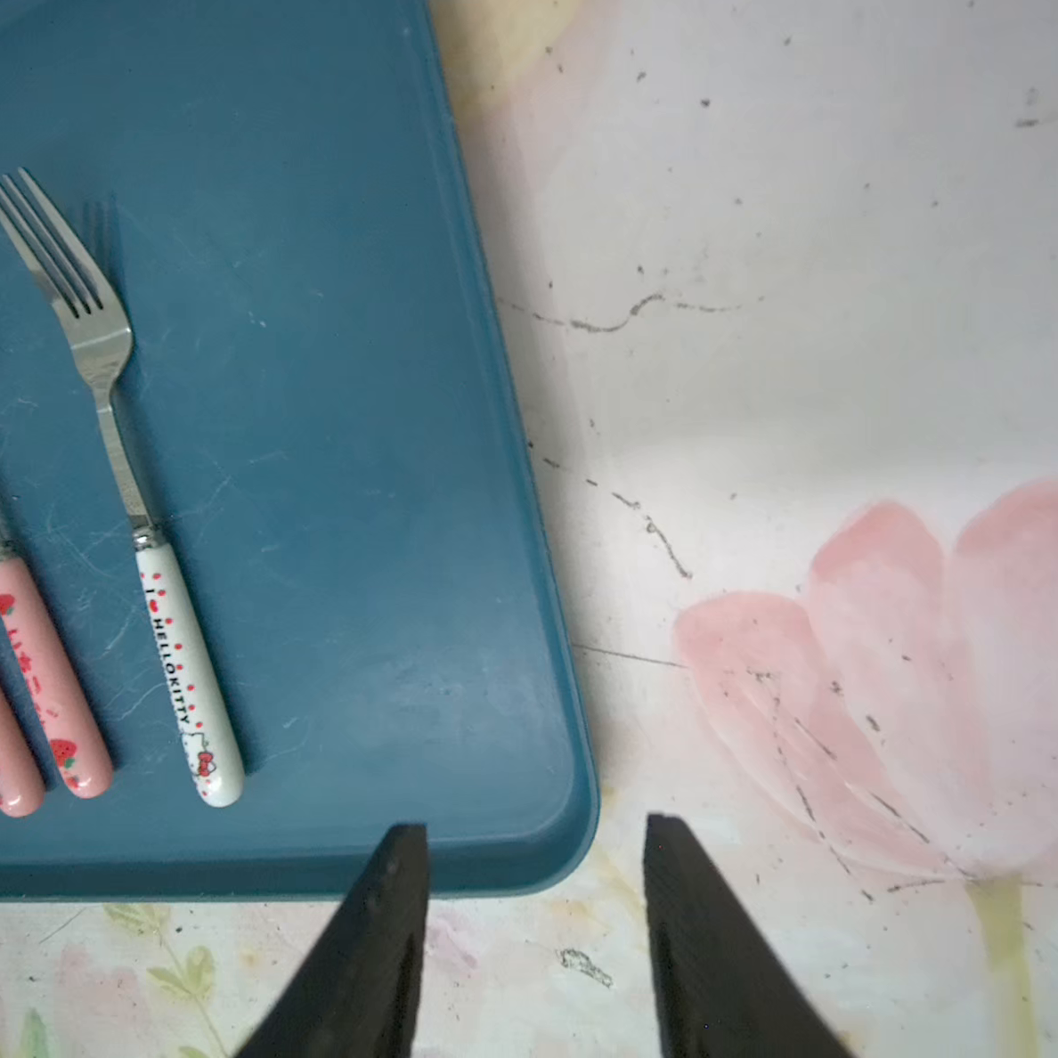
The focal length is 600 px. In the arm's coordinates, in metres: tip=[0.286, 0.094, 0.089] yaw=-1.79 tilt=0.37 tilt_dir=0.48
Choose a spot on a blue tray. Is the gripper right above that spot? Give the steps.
Blue tray: pixel (256, 120)
Where the gripper would land: (598, 655)
Error right in the image ≈ -0.093 m
Error up in the image ≈ 0.133 m
Image right, in the arm's axes = (cos(yaw), sin(yaw)) = (cos(-1.79), sin(-1.79)) = (-0.217, -0.976)
Image up, in the arm's axes = (-sin(yaw), cos(yaw)) = (0.976, -0.217)
Move = error right × image right + error up × image up = -0.093 × (-0.217, -0.976) + 0.133 × (0.976, -0.217) = (0.150, 0.062) m
New position = tip + move = (0.286, 0.094) + (0.150, 0.062) = (0.436, 0.156) m
Length of the move = √(0.150² + 0.062²) = 0.162 m
Lined up (within 0.02 m)? 0.162 ≥ 0.02, so no
